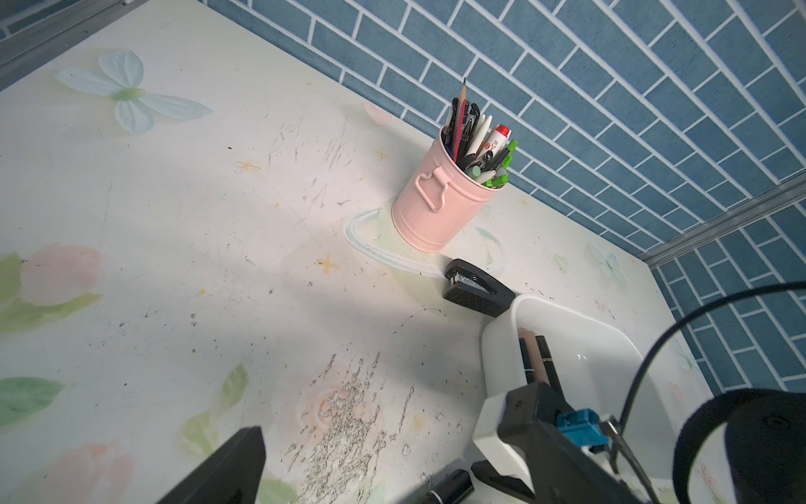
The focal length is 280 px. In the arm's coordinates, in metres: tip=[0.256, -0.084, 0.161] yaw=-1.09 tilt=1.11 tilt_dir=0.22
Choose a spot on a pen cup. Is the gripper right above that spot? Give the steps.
Pen cup: pixel (440, 200)
Going straight down, the gripper lands at: (295, 450)
Offset right in the picture: about 0.098 m
Offset up in the picture: about 0.218 m
Picture right, in the arm's axes = (cos(yaw), sin(yaw)) = (cos(-1.09), sin(-1.09)) = (0.462, -0.887)
Picture up, in the arm's axes = (-sin(yaw), cos(yaw)) = (0.887, 0.462)
Move = offset right * picture right + offset up * picture up = 0.098 * (0.462, -0.887) + 0.218 * (0.887, 0.462) = (0.239, 0.014) m
Target = tip + move = (0.256, -0.084) + (0.239, 0.014) = (0.495, -0.070) m
Distance to move = sqrt(0.239^2 + 0.014^2) = 0.239 m
Lined up (within 0.02 m)? 0.239 >= 0.02, so no
